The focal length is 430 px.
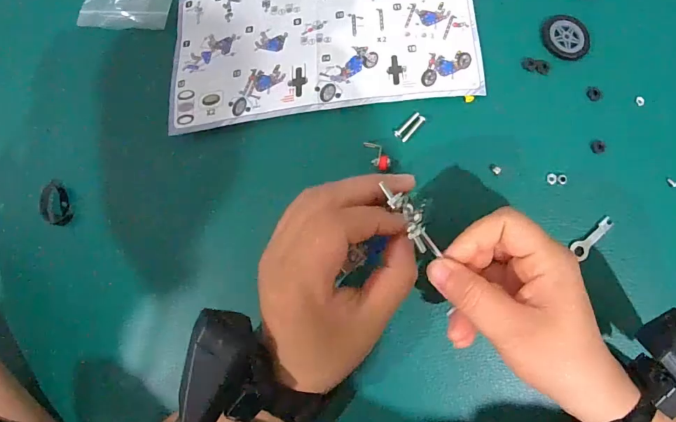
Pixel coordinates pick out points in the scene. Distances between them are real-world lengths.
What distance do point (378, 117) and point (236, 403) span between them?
0.20 m

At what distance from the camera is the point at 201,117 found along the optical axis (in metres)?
0.30

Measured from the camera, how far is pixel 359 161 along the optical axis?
286 millimetres

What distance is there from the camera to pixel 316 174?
28.9 centimetres

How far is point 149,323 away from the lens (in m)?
0.31

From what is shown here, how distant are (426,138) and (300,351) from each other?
0.529 ft

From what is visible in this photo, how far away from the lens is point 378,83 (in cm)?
28.6

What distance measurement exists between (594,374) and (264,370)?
0.17 metres

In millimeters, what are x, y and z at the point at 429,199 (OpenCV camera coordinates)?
(60, -8, 282)

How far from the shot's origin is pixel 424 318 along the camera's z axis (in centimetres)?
27.3

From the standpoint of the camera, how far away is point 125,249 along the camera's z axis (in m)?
0.31

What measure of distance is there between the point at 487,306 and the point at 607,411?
0.10 meters

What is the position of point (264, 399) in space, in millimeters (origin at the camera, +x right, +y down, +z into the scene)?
(-43, 100, 216)

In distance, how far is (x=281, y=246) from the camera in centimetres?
20.5

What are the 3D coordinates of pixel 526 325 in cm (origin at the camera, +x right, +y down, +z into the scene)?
(9.1, 5.6, 19.1)

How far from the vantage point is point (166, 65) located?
1.025 ft
